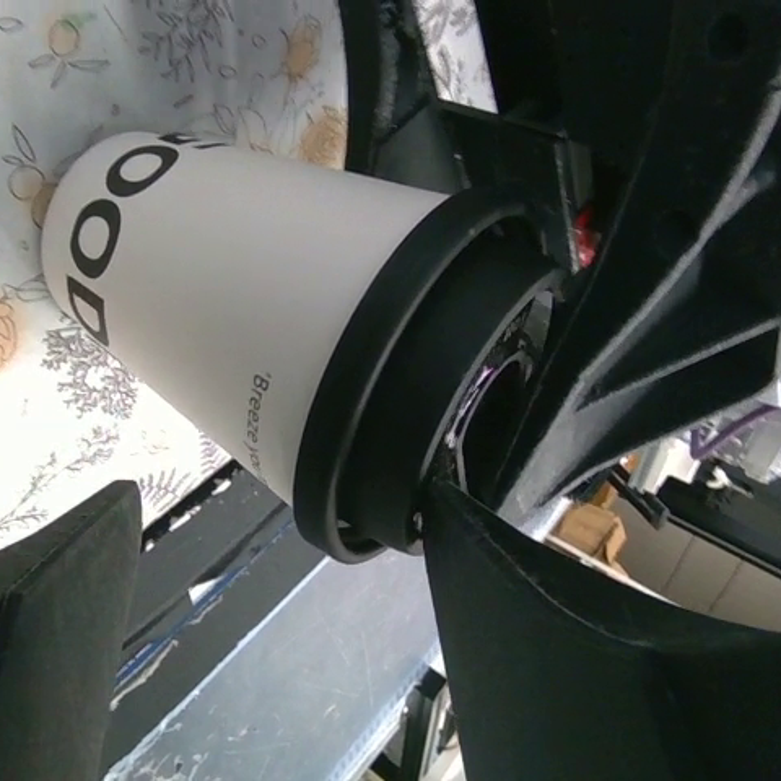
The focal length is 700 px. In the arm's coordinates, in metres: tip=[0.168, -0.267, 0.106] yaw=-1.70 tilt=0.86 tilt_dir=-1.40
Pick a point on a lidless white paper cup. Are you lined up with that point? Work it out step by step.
Lidless white paper cup: at (220, 244)
Going straight down, the gripper lands at: (282, 486)
Gap right in the picture: about 0.013 m (measured parallel to the ground, though from here the point appears left of the landing spot)
Gap up in the picture: about 0.041 m
Picture right, in the arm's axes = (cos(yaw), sin(yaw)) = (cos(-1.70), sin(-1.70)) = (-0.129, -0.992)
Picture up, in the arm's axes = (-sin(yaw), cos(yaw)) = (0.992, -0.129)
Move = gap right * picture right + gap up * picture up = 0.013 * (-0.129, -0.992) + 0.041 * (0.992, -0.129) = (0.039, -0.018) m
Target = tip + move = (0.168, -0.267) + (0.039, -0.018) = (0.207, -0.285) m
Distance to move = sqrt(0.039^2 + (-0.018)^2) = 0.043 m
Lined up (within 0.02 m)? 0.043 >= 0.02, so no
